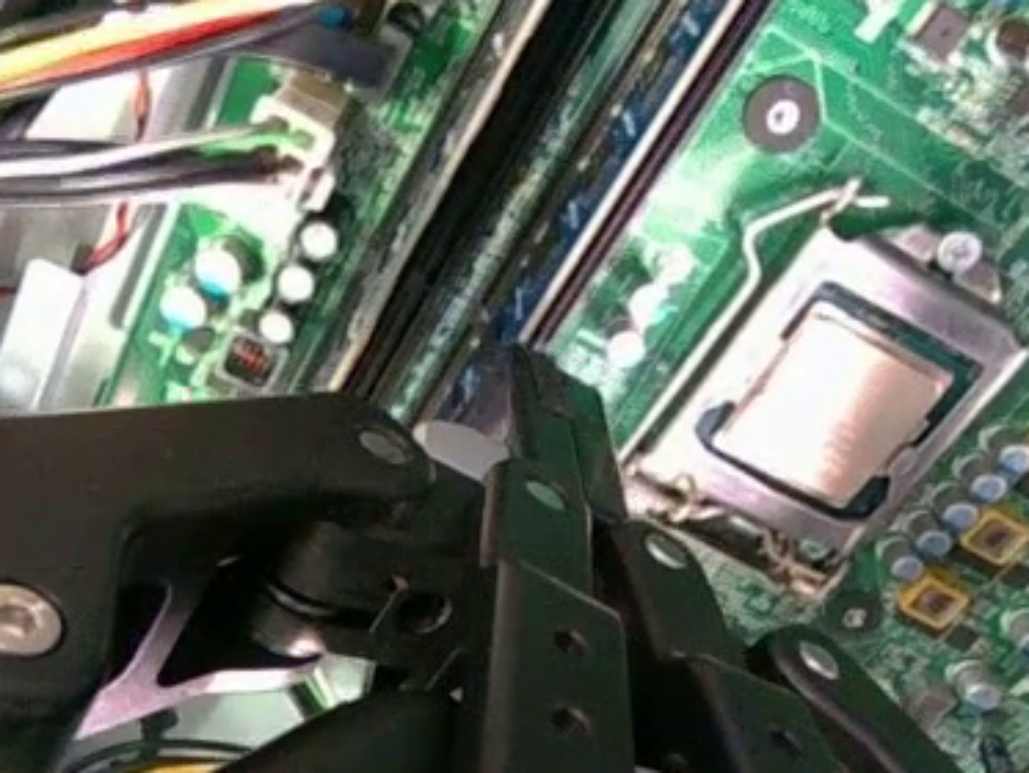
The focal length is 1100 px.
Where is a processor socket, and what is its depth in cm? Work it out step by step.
Pixel: (804, 421)
Opposite edges: (717, 523), (930, 274)
Size in pixels = sqrt((930 - 717)**2 + (523 - 274)**2) = 328 px
Actual size ~ 6.0 cm
Distance from the camera = focal length * actual size / size in pixels = 1100 * 6.0 / 328 = 20.1 cm
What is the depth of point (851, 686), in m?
0.121
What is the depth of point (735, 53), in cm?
16.9
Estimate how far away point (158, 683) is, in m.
0.103
